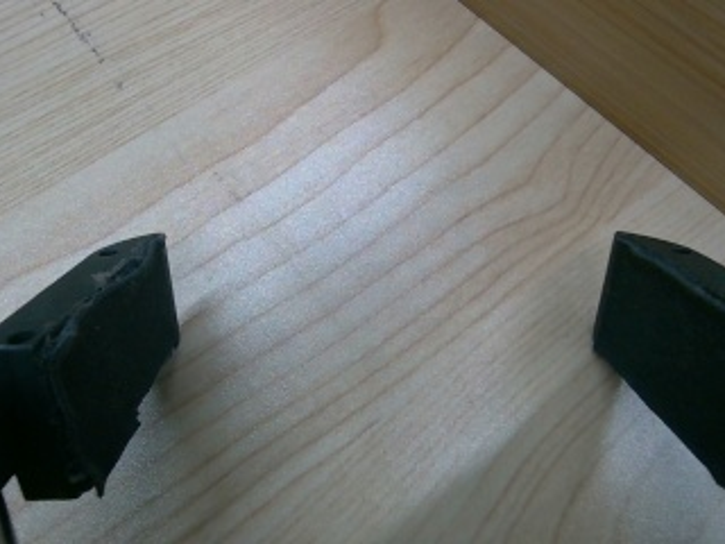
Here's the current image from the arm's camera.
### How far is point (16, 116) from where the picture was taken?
11.8 cm.

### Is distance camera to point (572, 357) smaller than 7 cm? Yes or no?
No.

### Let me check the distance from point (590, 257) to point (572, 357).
2.3 cm.

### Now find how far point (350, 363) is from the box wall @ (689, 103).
8.9 cm.

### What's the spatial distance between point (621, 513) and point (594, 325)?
3.4 cm.

